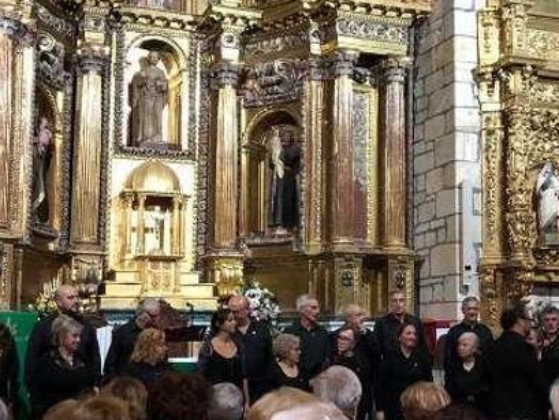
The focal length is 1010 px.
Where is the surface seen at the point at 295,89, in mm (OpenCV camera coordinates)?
(220, -1561, 13223)

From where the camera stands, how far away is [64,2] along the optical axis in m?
12.8

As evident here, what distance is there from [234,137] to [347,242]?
241 cm

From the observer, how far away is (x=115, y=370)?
833 cm

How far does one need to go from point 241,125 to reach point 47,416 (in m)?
10.4

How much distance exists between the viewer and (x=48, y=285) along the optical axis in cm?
1242

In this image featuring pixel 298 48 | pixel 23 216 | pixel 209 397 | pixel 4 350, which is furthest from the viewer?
pixel 298 48

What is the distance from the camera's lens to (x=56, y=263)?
495 inches

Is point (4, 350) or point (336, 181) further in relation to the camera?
point (336, 181)

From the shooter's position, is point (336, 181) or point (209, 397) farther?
point (336, 181)

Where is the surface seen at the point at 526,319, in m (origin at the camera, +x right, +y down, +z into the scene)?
(1.98, 0.88, 7.94)

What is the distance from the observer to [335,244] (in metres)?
12.4

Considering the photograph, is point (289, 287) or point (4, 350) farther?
point (289, 287)

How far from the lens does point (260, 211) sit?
13.7m

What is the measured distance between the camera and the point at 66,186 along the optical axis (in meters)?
13.0

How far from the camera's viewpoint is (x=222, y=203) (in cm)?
1355

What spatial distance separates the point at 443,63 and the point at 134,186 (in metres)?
4.32

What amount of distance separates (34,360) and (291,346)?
189 centimetres

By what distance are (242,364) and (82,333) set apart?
48.5 inches

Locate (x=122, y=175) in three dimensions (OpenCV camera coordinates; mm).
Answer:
(-2060, -446, 13605)

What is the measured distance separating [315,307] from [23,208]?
13.5 ft

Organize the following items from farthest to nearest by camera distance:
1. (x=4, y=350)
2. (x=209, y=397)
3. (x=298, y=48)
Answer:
(x=298, y=48)
(x=4, y=350)
(x=209, y=397)

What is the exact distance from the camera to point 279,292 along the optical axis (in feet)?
43.2
